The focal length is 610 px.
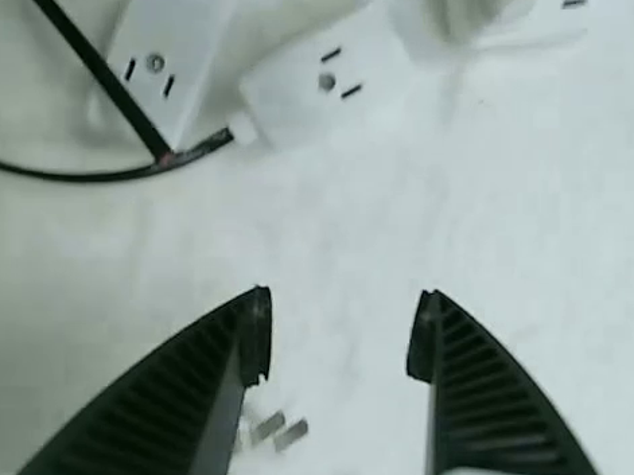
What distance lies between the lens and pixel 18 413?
224 mm

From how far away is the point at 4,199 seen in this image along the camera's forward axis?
0.21 m

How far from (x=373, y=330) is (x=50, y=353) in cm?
11.6

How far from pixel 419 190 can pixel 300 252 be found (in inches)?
1.78

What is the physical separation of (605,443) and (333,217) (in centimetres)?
12.8

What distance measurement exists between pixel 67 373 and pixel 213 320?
12.7 cm

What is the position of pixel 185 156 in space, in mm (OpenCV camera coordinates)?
(-43, -27, 199)

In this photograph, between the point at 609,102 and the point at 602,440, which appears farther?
the point at 602,440

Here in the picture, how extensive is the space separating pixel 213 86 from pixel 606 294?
15.0cm

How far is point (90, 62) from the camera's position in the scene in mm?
173

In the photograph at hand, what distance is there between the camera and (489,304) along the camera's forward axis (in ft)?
0.70

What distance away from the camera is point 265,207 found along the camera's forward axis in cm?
20.7

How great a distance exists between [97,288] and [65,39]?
0.276 feet

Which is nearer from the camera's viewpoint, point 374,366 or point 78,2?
point 78,2

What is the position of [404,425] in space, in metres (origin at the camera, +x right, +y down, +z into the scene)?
(0.032, 0.068, 0.225)

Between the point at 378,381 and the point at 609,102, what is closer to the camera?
the point at 609,102

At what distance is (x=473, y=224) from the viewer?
0.21 m

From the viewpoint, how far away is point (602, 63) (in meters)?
0.20

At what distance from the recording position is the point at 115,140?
202mm

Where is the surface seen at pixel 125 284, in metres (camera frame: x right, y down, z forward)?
(-0.067, 0.017, 0.213)

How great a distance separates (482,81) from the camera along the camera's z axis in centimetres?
19.8
